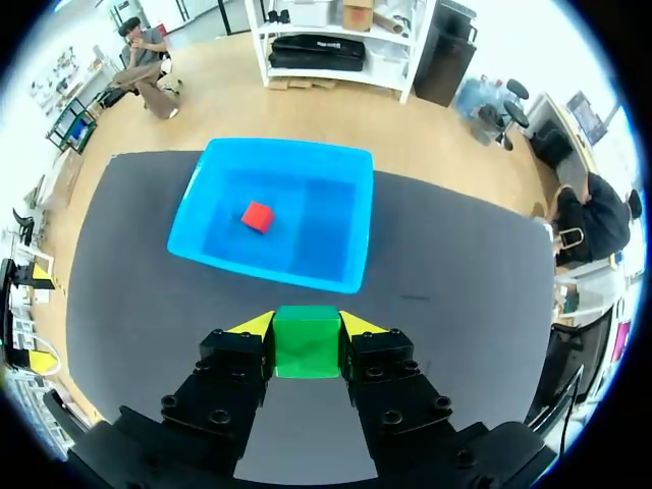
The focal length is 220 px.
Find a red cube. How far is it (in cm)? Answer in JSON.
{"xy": [257, 216], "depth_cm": 26.6}
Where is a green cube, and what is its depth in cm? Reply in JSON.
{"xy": [307, 341], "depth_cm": 9.8}
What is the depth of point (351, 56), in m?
1.11
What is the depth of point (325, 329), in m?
0.10
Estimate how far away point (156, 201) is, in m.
0.32
